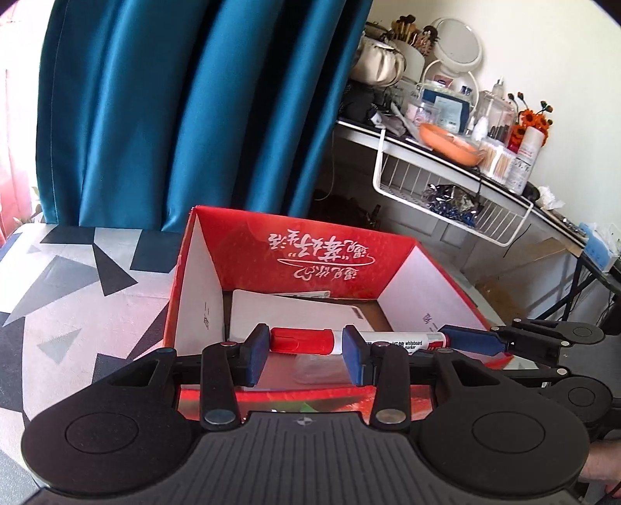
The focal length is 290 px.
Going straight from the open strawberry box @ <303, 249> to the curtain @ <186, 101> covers 26.4 cm.
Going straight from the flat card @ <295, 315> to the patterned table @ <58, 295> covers 32.0 cm.
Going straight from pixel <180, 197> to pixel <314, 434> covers 45.2 cm.
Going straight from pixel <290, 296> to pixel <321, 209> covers 52.9 cm.
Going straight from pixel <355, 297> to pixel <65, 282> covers 42.1 cm.
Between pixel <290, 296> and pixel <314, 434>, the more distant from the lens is pixel <290, 296>.
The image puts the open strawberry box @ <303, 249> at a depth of 35.6 cm.
